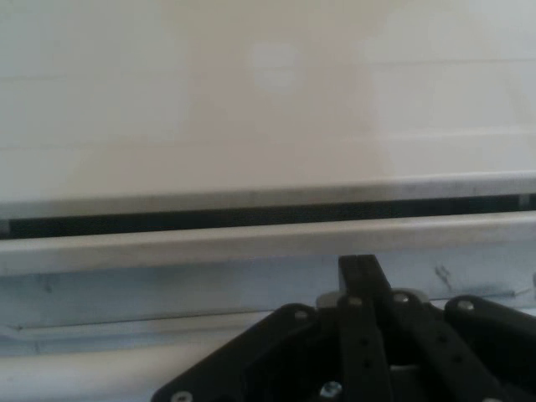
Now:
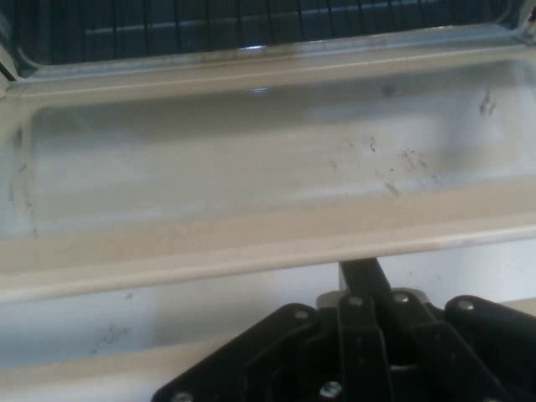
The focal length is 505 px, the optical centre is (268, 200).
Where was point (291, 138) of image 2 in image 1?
hidden
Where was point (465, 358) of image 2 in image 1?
on the gripper
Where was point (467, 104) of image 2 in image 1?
hidden
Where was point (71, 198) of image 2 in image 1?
out of view
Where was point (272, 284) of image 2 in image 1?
out of view
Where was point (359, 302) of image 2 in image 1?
on the gripper
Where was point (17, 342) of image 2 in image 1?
out of view
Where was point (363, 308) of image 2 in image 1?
on the gripper
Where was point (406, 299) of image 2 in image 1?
on the gripper
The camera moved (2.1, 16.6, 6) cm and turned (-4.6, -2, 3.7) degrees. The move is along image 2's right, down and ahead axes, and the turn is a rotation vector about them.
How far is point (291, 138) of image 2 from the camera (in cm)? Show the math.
Same point in image 1: hidden, so can't triangulate
Depth ~ 40.8 cm
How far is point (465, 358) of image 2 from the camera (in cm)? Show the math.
Same point in image 1: it moves with the camera, so can't triangulate
Depth ~ 10.4 cm
